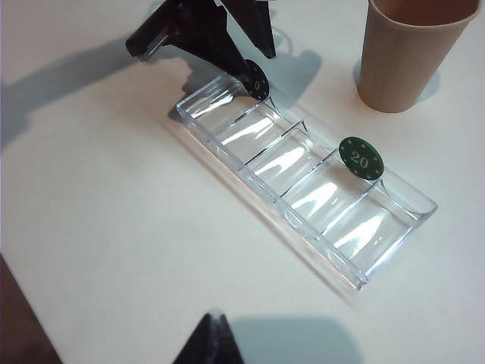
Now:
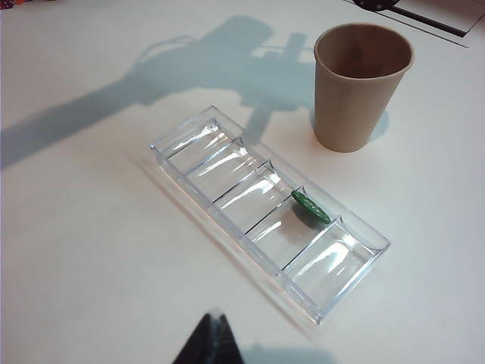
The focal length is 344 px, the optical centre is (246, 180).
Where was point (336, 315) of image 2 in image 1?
[379, 281]
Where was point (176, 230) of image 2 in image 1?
[207, 193]
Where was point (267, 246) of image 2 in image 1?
[305, 210]
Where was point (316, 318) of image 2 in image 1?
[357, 283]
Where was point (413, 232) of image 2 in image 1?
[462, 196]
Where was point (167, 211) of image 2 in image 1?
[197, 174]
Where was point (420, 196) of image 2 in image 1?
[469, 158]
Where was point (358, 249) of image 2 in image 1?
[398, 213]
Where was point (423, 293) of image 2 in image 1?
[474, 260]
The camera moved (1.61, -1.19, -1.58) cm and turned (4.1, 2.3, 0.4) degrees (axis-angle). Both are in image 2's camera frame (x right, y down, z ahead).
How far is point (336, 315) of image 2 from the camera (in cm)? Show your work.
Same point in image 1: (379, 281)
Lens distortion: small
Without the rotation = (379, 281) rotated by (-4.1, -2.3, -0.4) degrees = (367, 306)
Parallax in x = 367 - 336 = 31 px
Pixels from centre = 367 - 246 = 121 px
Depth = (focal length * move right - pixels from centre * move ahead) / parallax = (344 * 1.61 - 121 * (-1.58)) / 31 = (553.84 - (-191.18)) / 31 = 745.02 / 31 = 24.0 cm
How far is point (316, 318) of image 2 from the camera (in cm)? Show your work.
Same point in image 1: (357, 283)
Lens distortion: small
Without the rotation = (357, 283) rotated by (-4.1, -2.3, -0.4) degrees = (345, 308)
Parallax in x = 345 - 316 = 29 px
Pixels from centre = 345 - 246 = 99 px
Depth = (focal length * move right - pixels from centre * move ahead) / parallax = (344 * 1.61 - 99 * (-1.58)) / 29 = (553.84 - (-156.42)) / 29 = 710.26 / 29 = 24.5 cm
